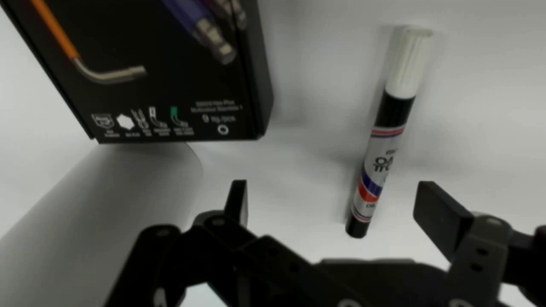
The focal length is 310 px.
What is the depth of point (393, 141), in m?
0.165
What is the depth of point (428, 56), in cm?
13.9
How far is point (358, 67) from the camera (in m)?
0.152
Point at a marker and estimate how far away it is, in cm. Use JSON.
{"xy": [410, 56], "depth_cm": 14.2}
